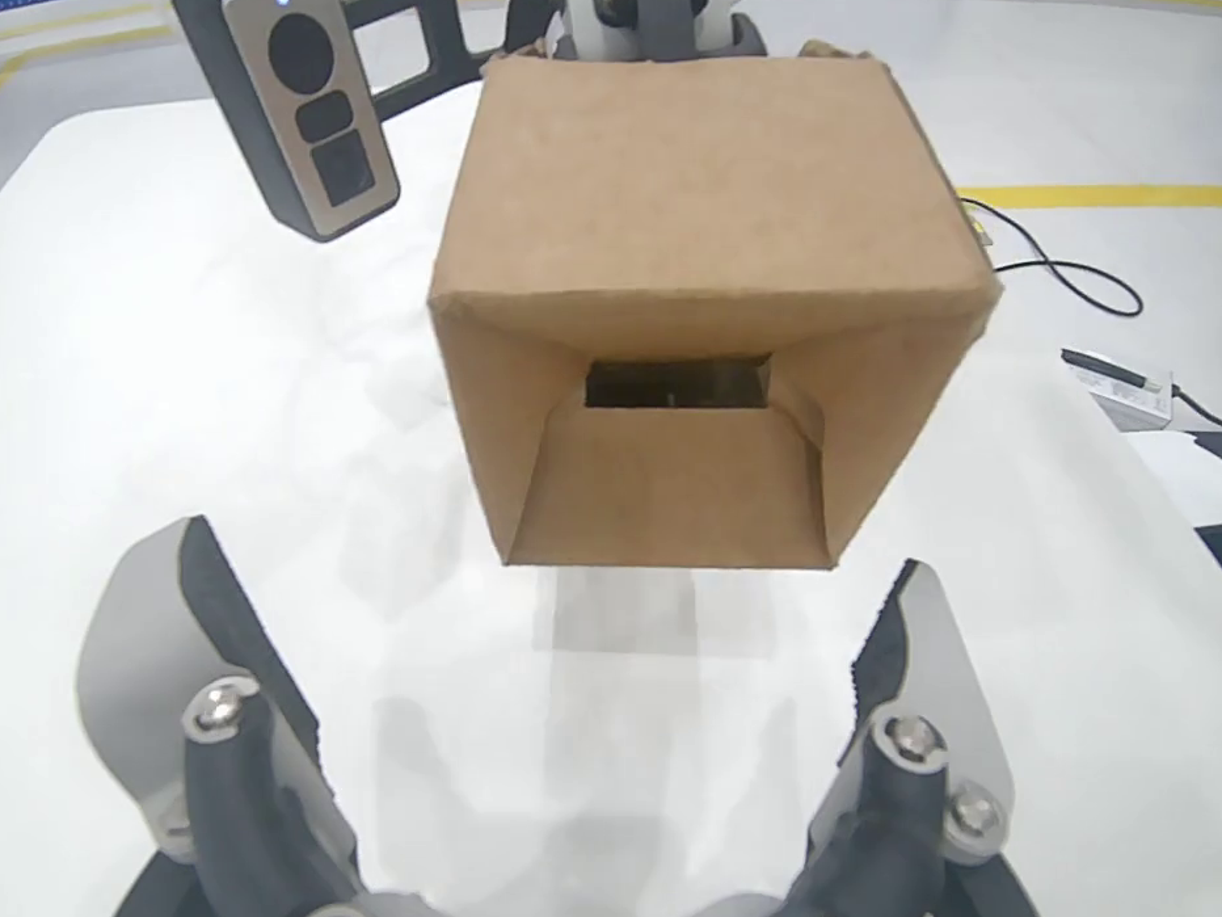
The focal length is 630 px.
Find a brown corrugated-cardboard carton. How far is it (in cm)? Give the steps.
Position in the image: (711, 293)
Edges: (432, 313), (987, 313)
Size in the image = 987 - 432 = 555 px
Actual size ~ 8.0 cm
Distance from the camera = focal length * actual size / size in the image = 630 * 8.0 / 555 = 9.1 cm
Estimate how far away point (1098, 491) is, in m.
0.258
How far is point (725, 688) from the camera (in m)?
0.207
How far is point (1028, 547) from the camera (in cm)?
24.1
